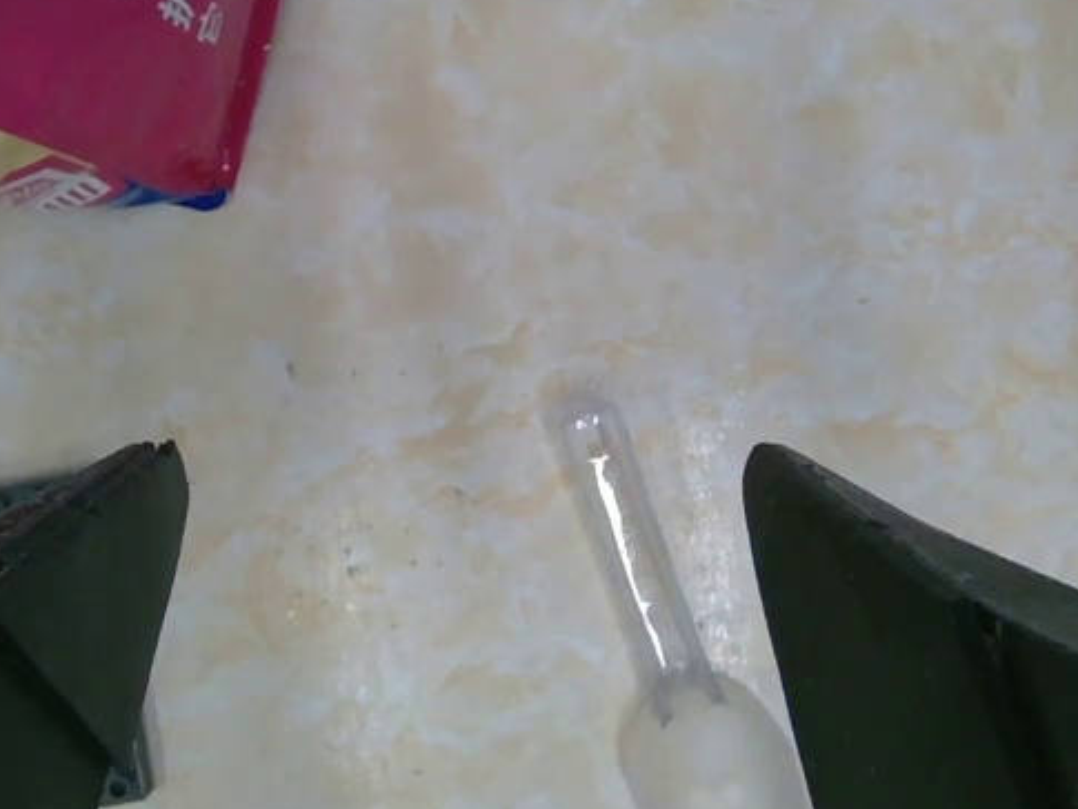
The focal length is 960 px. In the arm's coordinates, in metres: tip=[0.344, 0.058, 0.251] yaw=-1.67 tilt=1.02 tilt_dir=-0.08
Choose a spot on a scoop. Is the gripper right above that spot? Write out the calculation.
Scoop: pixel (705, 754)
Going straight down, the gripper lands at: (489, 468)
Gap right in the image ≈ 0.083 m
Gap up in the image ≈ -0.109 m
Image right, in the arm's axes = (cos(yaw), sin(yaw)) = (cos(-1.67), sin(-1.67)) = (-0.099, -0.995)
Image up, in the arm's axes = (-sin(yaw), cos(yaw)) = (0.995, -0.099)
Move = gap right × image right + gap up × image up = 0.083 × (-0.099, -0.995) + (-0.109) × (0.995, -0.099) = (-0.117, -0.072) m
New position = tip + move = (0.344, 0.058) + (-0.117, -0.072) = (0.227, -0.014) m
Distance to move = √((-0.117)² + (-0.072)²) = 0.137 m
Lined up (within 0.02 m)? 0.137 ≥ 0.02, so no
